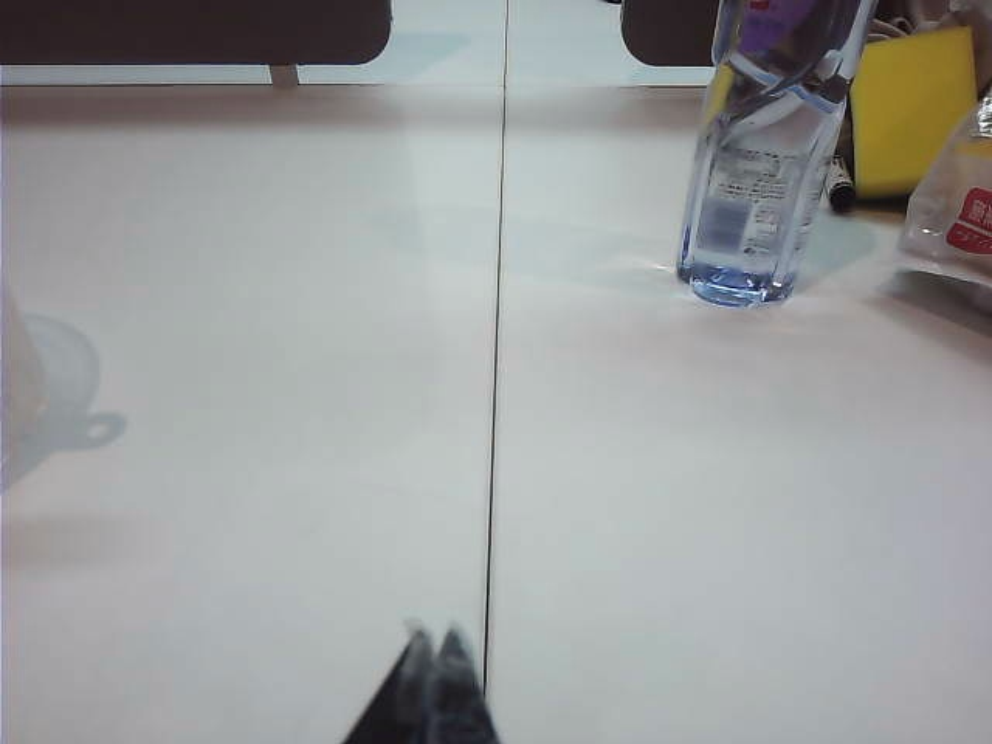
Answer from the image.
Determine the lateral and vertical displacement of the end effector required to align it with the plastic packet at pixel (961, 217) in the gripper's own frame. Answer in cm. right by 22.6cm and down by 3.6cm
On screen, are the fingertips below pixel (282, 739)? no
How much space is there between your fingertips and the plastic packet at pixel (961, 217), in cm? 35.9cm
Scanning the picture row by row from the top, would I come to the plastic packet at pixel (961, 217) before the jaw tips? yes
